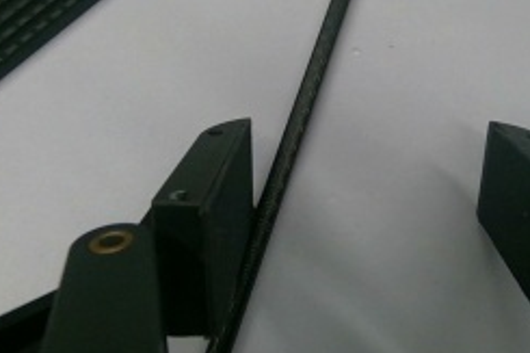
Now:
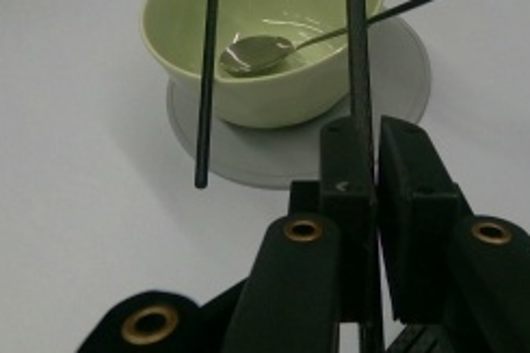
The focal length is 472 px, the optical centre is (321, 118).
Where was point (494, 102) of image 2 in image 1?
out of view
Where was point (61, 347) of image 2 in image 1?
out of view
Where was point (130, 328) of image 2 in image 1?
on the gripper
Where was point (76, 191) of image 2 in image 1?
out of view
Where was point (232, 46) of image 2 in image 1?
out of view
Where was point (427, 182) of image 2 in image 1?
on the gripper
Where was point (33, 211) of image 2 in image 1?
out of view
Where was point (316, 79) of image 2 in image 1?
out of view
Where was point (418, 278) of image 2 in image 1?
on the gripper
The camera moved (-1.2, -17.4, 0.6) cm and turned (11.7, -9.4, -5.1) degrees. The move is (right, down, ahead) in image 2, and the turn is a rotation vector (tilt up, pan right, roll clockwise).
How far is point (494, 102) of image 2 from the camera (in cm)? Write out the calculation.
In image 1: out of view, so can't triangulate
Depth ~ 26.8 cm
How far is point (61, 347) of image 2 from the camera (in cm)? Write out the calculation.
In image 1: out of view, so can't triangulate
Depth ~ 20.4 cm
